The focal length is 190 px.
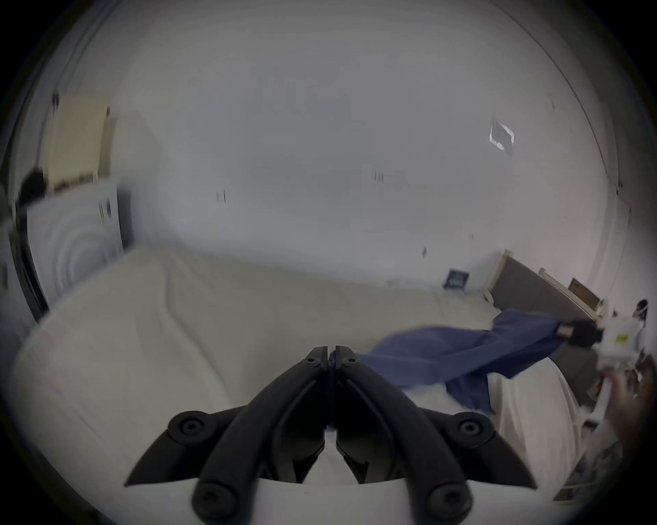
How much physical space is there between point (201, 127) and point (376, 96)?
74.5cm

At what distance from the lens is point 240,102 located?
56.1 cm

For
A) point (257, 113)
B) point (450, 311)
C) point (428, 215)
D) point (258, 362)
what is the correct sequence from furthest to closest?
point (428, 215)
point (450, 311)
point (257, 113)
point (258, 362)

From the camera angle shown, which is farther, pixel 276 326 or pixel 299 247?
pixel 299 247

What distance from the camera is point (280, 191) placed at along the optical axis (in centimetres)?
73.8

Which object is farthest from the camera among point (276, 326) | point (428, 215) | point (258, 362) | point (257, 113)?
point (428, 215)

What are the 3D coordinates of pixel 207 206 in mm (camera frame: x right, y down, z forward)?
(-540, -250, 736)

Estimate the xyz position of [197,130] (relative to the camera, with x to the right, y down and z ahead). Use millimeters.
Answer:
(-567, -574, 587)

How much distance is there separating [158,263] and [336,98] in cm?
94.4

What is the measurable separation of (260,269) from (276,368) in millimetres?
438

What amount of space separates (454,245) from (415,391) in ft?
2.63

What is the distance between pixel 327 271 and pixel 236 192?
534mm

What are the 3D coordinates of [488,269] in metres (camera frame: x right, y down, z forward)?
(1.018, 0.042, 0.973)

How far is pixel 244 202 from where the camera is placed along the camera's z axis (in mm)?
744

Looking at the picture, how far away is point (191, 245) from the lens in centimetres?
79.6

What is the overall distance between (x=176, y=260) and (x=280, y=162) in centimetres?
56.8

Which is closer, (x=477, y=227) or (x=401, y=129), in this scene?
(x=401, y=129)

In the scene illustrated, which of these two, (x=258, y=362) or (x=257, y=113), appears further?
(x=257, y=113)

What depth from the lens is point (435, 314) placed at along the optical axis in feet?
2.25

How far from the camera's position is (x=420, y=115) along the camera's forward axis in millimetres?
619

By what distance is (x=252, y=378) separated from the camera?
0.32 meters

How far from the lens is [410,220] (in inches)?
32.28

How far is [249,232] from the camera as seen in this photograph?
0.80 metres
